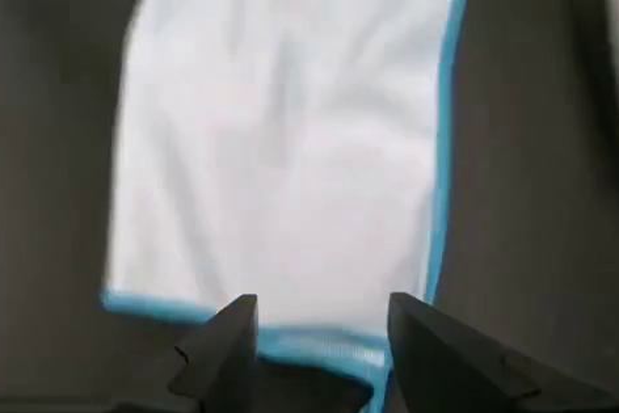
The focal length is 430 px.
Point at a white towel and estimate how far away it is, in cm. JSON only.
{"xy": [281, 197], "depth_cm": 20.4}
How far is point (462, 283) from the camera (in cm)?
18.6
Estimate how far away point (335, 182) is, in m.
0.202
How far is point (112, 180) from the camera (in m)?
0.216
